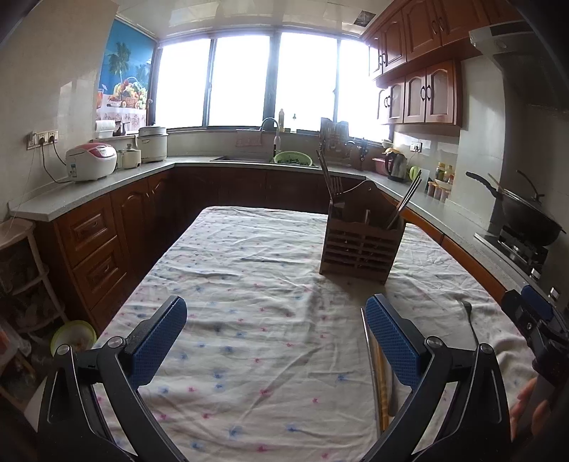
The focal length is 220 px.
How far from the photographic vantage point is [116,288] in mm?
941

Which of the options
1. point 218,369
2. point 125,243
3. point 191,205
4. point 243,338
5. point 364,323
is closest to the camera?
point 218,369

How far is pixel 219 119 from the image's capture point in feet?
6.731

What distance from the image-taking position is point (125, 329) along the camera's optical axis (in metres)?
0.242

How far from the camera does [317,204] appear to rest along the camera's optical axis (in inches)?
62.29

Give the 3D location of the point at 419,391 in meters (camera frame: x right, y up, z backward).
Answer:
(0.043, -0.047, -0.041)

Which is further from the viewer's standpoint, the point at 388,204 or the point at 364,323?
the point at 388,204

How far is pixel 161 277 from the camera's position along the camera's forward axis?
14.43 inches

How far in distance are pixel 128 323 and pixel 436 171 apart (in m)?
1.746

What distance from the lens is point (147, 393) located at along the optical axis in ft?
0.542

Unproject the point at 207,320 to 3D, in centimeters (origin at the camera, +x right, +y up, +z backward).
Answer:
(-9.6, -12.5, -29.0)

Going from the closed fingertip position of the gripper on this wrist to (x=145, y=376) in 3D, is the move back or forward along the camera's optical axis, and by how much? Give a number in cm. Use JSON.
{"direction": "back", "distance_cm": 7.1}

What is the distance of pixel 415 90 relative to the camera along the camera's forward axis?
1062mm

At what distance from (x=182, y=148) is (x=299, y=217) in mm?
1861

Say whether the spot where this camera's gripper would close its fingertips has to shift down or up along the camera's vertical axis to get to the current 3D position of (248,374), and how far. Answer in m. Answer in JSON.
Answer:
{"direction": "down", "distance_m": 0.130}

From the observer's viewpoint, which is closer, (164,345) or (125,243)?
(164,345)

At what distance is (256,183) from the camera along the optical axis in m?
1.540

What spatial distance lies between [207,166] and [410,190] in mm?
1410

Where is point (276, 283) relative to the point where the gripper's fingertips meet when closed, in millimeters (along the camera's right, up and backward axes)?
(5, -54, -257)

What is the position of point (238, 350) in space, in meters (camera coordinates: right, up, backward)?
(-0.045, -0.149, -0.249)

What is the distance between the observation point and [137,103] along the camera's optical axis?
1655 millimetres

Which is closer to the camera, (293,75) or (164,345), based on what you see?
(164,345)

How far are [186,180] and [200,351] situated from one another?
1.522m

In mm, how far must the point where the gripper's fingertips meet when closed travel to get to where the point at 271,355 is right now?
165

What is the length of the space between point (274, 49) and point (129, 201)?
203.0cm

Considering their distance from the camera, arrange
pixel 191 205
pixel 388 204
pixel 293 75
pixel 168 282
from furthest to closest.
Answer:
pixel 293 75
pixel 191 205
pixel 388 204
pixel 168 282

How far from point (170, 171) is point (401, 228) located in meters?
1.565
